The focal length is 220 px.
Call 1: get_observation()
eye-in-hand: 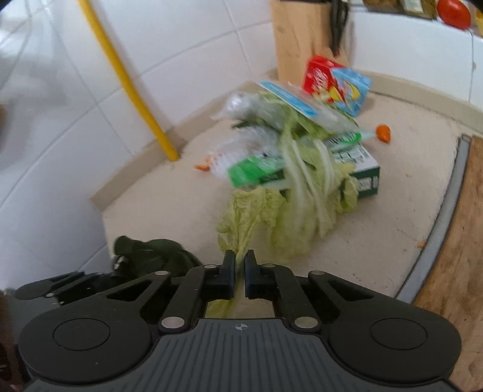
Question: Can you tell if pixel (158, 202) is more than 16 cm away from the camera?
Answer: yes

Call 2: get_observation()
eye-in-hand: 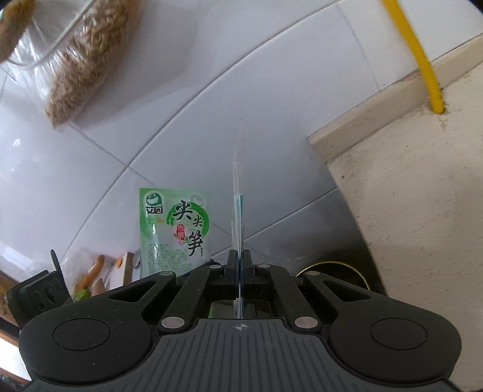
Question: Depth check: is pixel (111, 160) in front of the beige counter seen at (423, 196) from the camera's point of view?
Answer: no

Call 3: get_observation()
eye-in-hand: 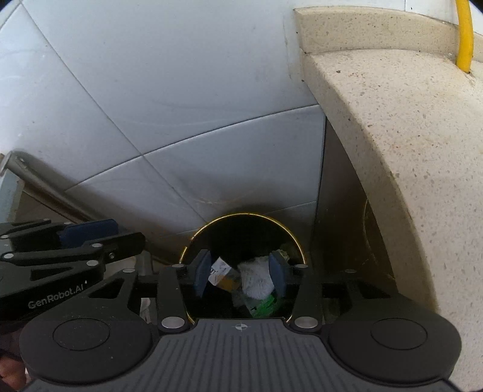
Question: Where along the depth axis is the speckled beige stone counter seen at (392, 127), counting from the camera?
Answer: around 10.5 cm

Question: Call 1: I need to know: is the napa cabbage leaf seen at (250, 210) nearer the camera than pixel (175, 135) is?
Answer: yes

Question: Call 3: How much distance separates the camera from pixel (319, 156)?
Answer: around 30.3 cm

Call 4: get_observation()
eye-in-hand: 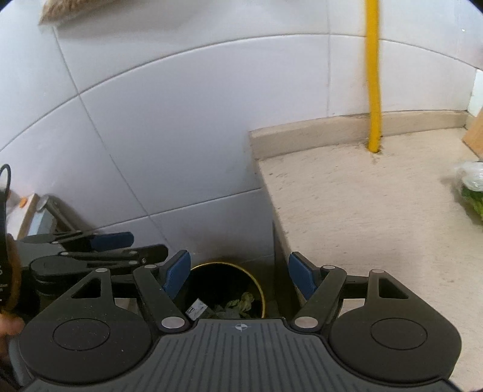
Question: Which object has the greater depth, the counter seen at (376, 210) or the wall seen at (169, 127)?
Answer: the wall

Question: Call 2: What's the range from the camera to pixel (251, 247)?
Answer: around 42.5 cm

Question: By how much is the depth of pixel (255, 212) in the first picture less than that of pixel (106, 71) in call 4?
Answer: 4.7 cm

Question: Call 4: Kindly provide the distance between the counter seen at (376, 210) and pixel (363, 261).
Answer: around 7.1 cm

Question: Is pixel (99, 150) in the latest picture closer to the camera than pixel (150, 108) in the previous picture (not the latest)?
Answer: no

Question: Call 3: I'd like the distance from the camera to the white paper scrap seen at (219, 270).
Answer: around 45.2 cm

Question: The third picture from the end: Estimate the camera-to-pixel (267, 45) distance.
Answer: around 18.0 cm

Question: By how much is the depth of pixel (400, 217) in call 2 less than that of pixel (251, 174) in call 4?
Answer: 19.2 cm

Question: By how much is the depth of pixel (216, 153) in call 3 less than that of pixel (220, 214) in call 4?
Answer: 13.9 cm

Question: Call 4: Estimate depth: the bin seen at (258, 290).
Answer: around 48.4 cm

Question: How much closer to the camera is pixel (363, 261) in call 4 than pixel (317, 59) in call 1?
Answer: 8.6 cm

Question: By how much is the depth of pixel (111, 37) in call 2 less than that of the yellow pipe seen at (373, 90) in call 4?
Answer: 10.3 cm

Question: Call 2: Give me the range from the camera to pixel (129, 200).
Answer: around 30.3 cm

